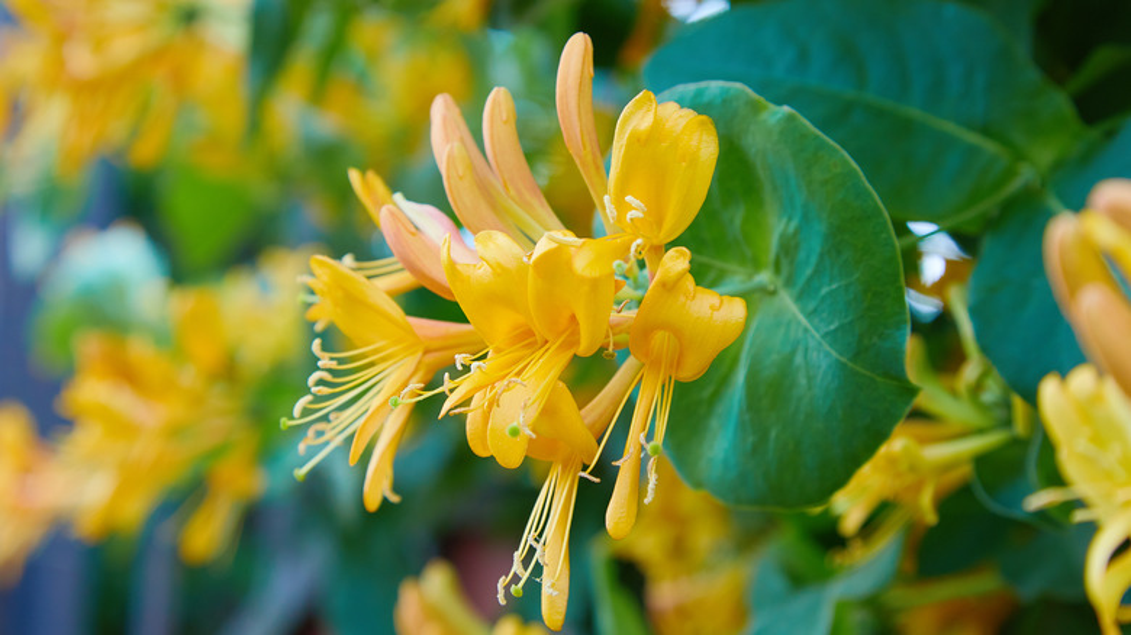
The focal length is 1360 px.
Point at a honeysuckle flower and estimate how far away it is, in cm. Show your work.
Pixel: (532, 308)
Edges: (371, 508), (650, 94)
Size in the image = √((650 - 371)² + (508 - 94)²) = 499 px
Actual size ≈ 4.5 cm
Distance from the camera = focal length × actual size / size in the image = 1360 × 4.5 / 499 = 12.3 cm
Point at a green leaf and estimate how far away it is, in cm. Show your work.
Pixel: (793, 309)
Edges: (782, 109), (796, 506)
Size in the image = √((796 - 782)² + (506 - 109)²) = 397 px
Actual size ≈ 3.9 cm
Distance from the camera = focal length × actual size / size in the image = 1360 × 3.9 / 397 = 13.4 cm
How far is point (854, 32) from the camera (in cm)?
15.7
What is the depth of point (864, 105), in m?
0.155
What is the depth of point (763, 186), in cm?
13.7
